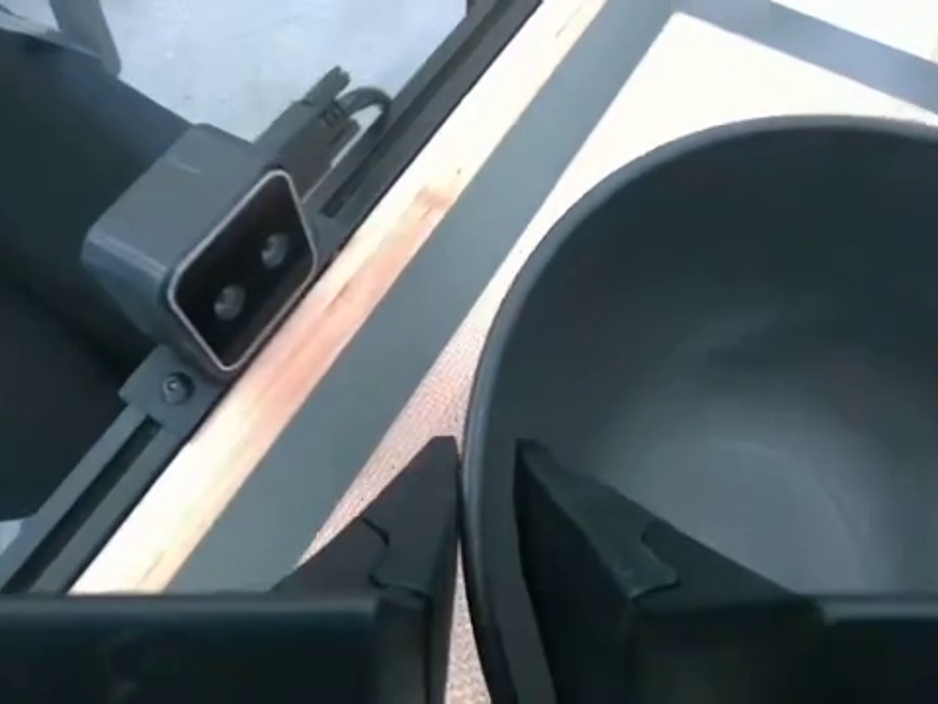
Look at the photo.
Operator: Estimate how far the dark grey bowl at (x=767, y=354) sits to the left or right of the gripper tips. Round it.
Robot: 6 cm to the right
Operator: What's the along-axis gap between the gripper tips and the dark grey bowl? Round it.
Robot: 3 cm
